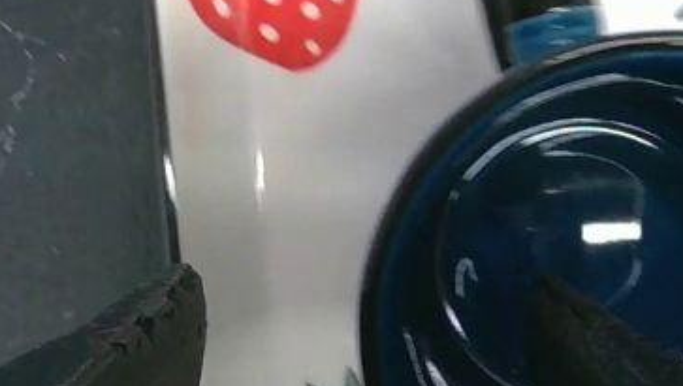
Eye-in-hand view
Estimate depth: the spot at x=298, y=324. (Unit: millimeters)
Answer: 212
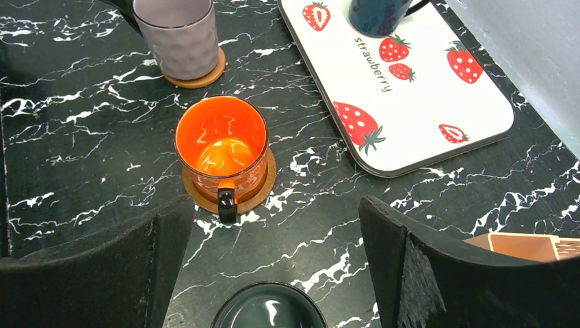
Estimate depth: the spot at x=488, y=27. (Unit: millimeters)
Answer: 500
